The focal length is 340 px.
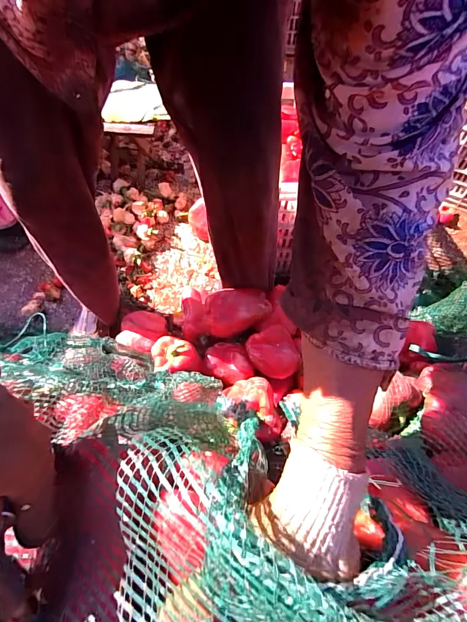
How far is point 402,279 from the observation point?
205mm

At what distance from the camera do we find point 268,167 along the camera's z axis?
49.3cm

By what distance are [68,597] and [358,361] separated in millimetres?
222

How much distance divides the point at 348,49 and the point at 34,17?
0.347 m

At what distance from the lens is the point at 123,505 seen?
0.681 ft

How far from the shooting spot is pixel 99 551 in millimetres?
210

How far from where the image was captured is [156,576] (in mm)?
195

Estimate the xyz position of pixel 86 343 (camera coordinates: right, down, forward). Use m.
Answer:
(-0.268, 0.060, 0.620)

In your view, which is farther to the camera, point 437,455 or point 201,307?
point 201,307

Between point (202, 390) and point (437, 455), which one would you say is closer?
point (437, 455)

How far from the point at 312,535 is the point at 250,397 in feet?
0.976

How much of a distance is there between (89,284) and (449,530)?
0.620 metres

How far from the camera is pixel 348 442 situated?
200mm

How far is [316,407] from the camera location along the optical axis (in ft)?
0.696

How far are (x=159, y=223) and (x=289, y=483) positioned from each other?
3.108ft

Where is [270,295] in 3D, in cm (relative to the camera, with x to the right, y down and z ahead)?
(8.1, -3.4, 74.4)

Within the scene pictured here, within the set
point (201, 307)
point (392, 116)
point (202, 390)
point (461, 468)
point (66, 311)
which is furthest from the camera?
point (66, 311)

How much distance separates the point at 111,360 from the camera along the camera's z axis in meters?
0.603

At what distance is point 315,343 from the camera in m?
0.219

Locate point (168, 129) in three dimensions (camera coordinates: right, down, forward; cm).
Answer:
(-24.5, -68.7, 128.7)

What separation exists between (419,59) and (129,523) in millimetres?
285

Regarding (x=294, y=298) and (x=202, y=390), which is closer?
(x=294, y=298)

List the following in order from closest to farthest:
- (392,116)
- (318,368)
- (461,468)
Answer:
(392,116)
(318,368)
(461,468)
